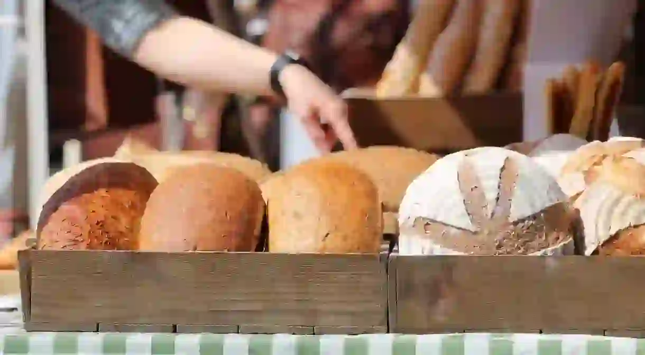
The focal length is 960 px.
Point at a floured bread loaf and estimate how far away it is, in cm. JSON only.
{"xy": [485, 208], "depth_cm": 105.4}
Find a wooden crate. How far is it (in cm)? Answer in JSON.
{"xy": [204, 291], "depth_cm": 106.2}
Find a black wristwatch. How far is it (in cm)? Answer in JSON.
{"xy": [279, 67], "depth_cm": 154.2}
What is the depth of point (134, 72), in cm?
156.6
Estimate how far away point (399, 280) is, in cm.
105.0
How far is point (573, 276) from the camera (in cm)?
103.7
